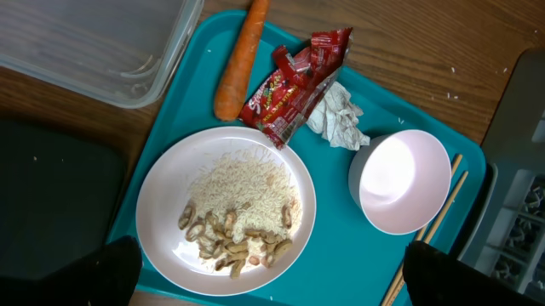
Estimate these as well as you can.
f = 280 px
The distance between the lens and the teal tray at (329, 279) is 14.0 in.
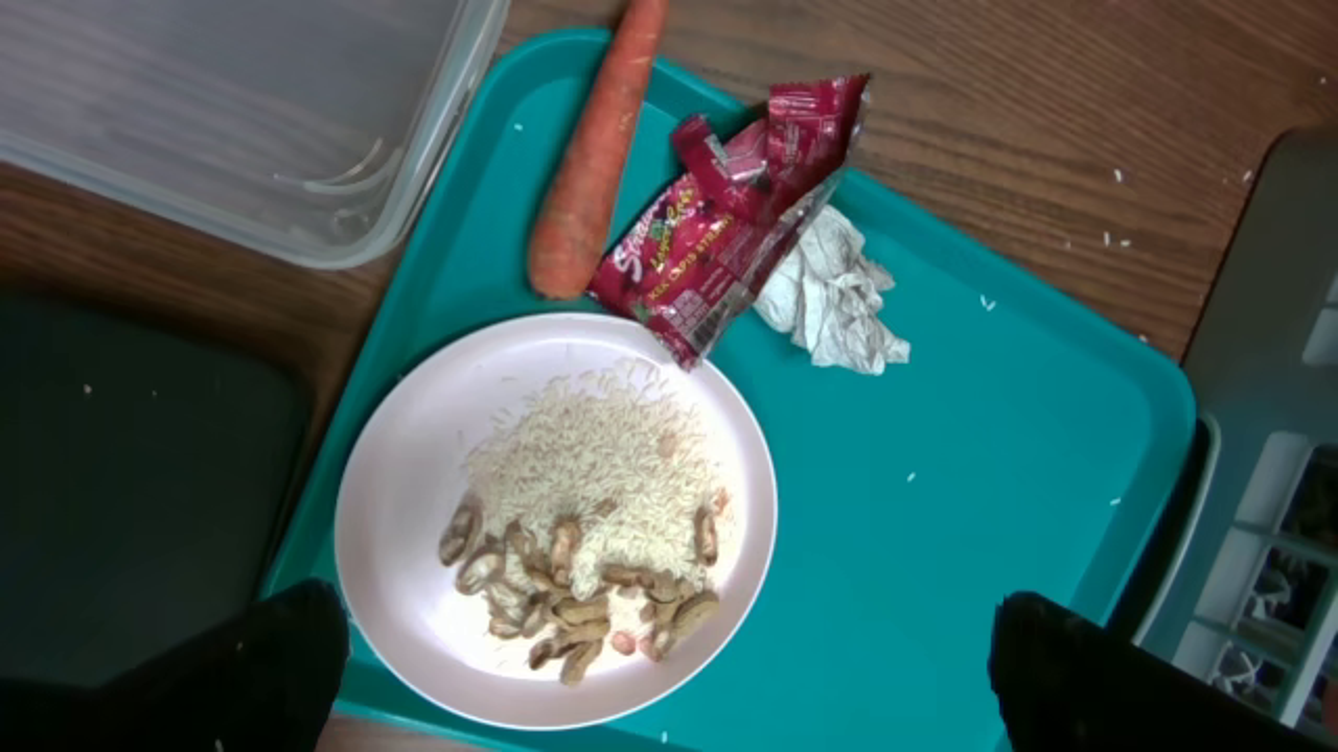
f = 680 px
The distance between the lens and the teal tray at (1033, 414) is 14.3 in.
